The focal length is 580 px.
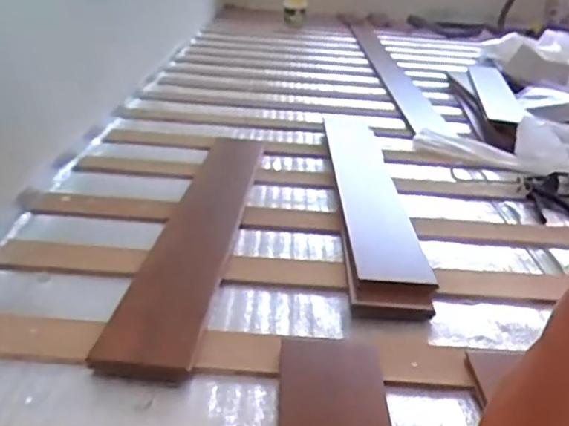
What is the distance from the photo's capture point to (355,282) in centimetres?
90.4

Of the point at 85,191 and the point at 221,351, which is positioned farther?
the point at 85,191

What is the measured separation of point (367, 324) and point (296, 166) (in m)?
0.696

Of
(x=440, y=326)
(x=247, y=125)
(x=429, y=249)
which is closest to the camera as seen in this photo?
(x=440, y=326)

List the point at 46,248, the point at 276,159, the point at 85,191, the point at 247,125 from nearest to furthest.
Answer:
the point at 46,248
the point at 85,191
the point at 276,159
the point at 247,125

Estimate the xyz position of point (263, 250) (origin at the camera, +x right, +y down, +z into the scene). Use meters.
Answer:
(-0.038, 0.068, 1.061)

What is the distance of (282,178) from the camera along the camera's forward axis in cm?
141.2

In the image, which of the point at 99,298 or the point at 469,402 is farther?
the point at 99,298

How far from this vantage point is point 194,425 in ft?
2.161

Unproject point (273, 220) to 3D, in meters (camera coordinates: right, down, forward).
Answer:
(-0.022, 0.016, 1.197)

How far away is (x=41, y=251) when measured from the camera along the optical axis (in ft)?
3.247

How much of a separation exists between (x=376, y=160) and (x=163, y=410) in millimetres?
1085

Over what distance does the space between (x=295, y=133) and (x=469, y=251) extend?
79.1cm

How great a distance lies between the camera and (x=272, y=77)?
2.589 m

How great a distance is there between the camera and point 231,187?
1.326m

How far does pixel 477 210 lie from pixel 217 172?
62.2 cm

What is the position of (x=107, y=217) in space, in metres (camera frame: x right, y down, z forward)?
(-0.346, 0.009, 1.142)

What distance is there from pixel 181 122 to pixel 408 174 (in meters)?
0.780

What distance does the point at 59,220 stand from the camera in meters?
1.119

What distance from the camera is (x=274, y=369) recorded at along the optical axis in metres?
0.756

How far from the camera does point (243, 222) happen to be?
1168 millimetres

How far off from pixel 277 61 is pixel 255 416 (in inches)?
94.29

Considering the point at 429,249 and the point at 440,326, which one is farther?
the point at 429,249
